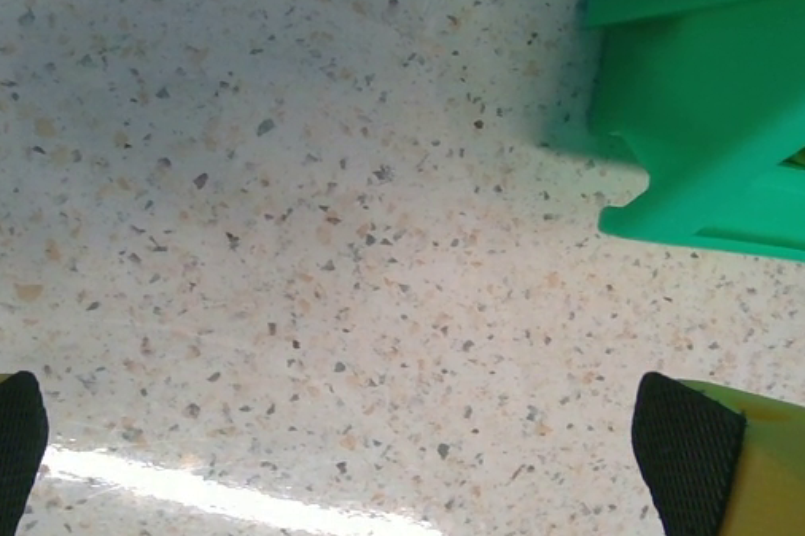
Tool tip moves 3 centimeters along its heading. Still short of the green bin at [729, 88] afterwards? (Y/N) Y.
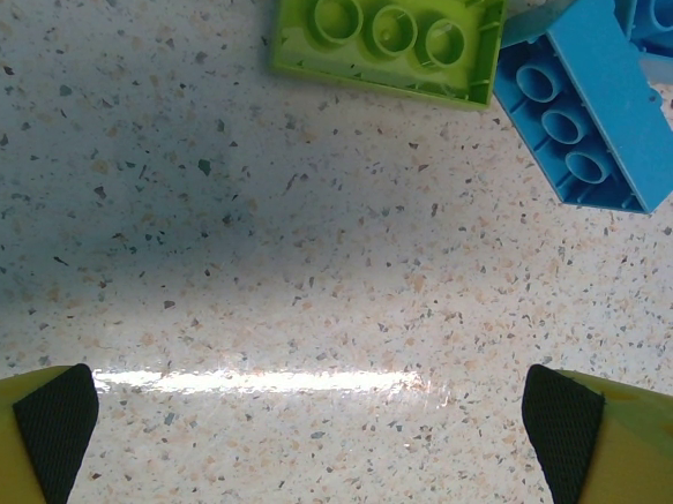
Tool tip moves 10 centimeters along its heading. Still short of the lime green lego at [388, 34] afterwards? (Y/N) N.
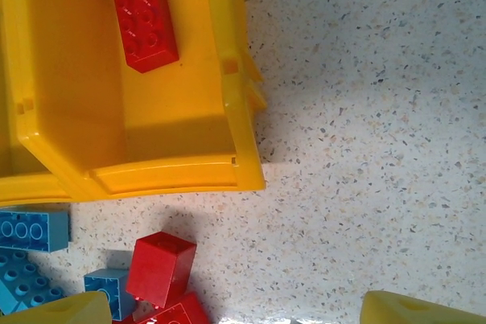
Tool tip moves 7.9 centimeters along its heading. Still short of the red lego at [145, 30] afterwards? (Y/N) Y.
